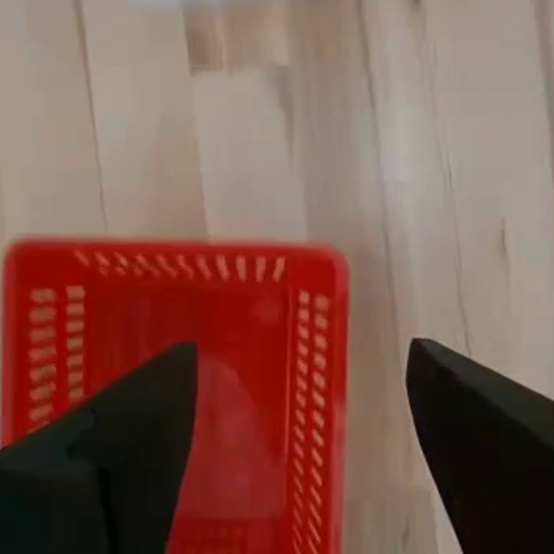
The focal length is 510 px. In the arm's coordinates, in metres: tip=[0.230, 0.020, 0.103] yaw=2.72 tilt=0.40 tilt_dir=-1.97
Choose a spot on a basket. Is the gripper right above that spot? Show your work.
Basket: pixel (244, 375)
Where the gripper would land: (281, 329)
Gap right in the picture ~ -0.016 m
Gap up in the picture ~ -0.019 m
Picture right, in the arm's axes = (cos(yaw), sin(yaw)) = (cos(2.72), sin(2.72)) = (-0.912, 0.409)
Picture up, in the arm's axes = (-sin(yaw), cos(yaw)) = (-0.409, -0.912)
Move = gap right * picture right + gap up * picture up = -0.016 * (-0.912, 0.409) + (-0.019) * (-0.409, -0.912) = (0.022, 0.011) m
Goal = tip + move = (0.230, 0.020) + (0.022, 0.011) = (0.252, 0.031) m
Distance to move = sqrt(0.022**2 + 0.011**2) = 0.025 m
Lined up (within 0.02 m)? 0.025 >= 0.02, so no
